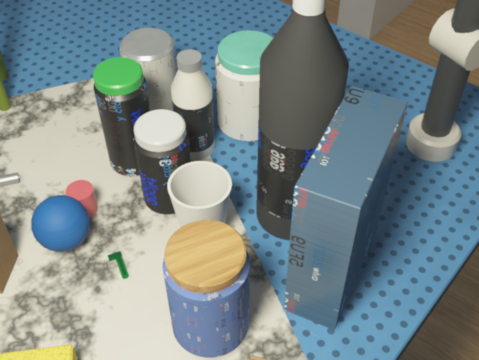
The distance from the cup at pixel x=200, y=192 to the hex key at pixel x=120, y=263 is 5.0 inches.
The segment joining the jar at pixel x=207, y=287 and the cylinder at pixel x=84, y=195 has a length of 10.6 inches.
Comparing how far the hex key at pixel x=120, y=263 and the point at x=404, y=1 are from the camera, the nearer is the hex key at pixel x=120, y=263.
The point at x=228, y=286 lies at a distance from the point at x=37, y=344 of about 9.5 inches.
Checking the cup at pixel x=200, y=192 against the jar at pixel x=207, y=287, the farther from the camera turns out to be the cup.
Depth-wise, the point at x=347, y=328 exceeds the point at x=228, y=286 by 4.4 inches.
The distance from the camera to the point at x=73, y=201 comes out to 28.9 inches.
